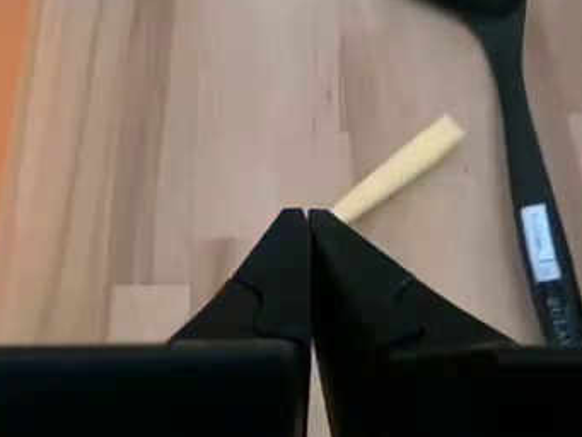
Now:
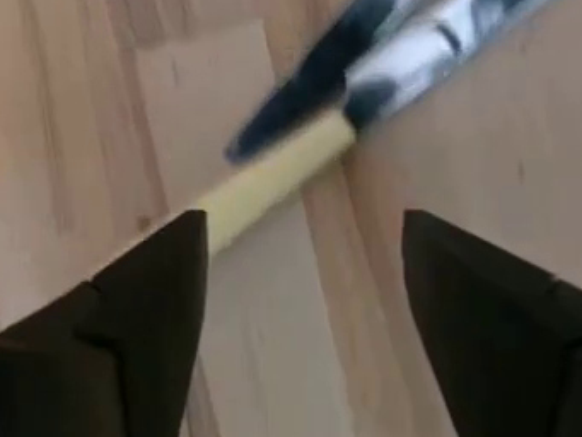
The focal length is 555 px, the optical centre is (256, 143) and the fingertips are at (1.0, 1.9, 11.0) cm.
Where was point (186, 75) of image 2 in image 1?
[139, 306]
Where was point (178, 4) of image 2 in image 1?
[146, 266]
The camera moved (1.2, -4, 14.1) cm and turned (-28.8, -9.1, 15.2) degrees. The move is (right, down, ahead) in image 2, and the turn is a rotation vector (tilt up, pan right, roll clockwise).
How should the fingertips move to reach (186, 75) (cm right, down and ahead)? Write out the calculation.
In image 1: (139, 306)
Lens distortion: small
Corrected for the turn = (139, 306) rotated by (28.8, 9.1, -15.2) degrees = (239, 35)
Parallax in x = 239 - 186 = 53 px
Pixels from centre = 239 - 256 = -17 px
Depth = (focal length * move right - pixels from centre * move ahead) / parallax = (555 * 1.2 - (-17) * 14.1) / 53 = (666 - (-239.7)) / 53 = 905.7 / 53 = 17.1 cm
Right of the camera = (x - centre x) * depth / focal length = (186 - 256) * 17.1 / 555 = -2.2 cm
Down from the camera = (y - centre y) * depth / focal length = (75 - 143) * 17.1 / 555 = -2.1 cm
Offset = (right, down, depth) - fingertips = (-2.2, -2.1, 17.1) - (1.0, 1.9, 11.0) = (-3.2, -4.0, 6.1) cm
Between the fingers? no
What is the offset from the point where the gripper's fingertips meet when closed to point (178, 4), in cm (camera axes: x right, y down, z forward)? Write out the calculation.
In image 1: (146, 266)
Lens distortion: small
Corrected for the turn = (146, 266) rotated by (28.8, 9.1, -15.2) degrees = (234, -3)
Parallax in x = 234 - 178 = 56 px
Pixels from centre = 234 - 256 = -22 px
Depth = (focal length * move right - pixels from centre * move ahead) / parallax = (555 * 1.2 - (-22) * 14.1) / 56 = (666 - (-310.2)) / 56 = 976.2 / 56 = 17.4 cm
Right of the camera = (x - centre x) * depth / focal length = (178 - 256) * 17.4 / 555 = -2.4 cm
Down from the camera = (y - centre y) * depth / focal length = (4 - 143) * 17.4 / 555 = -4.4 cm
Offset = (right, down, depth) - fingertips = (-2.4, -4.4, 17.4) - (1.0, 1.9, 11.0) = (-3.4, -6.3, 6.4) cm
Between the fingers? no
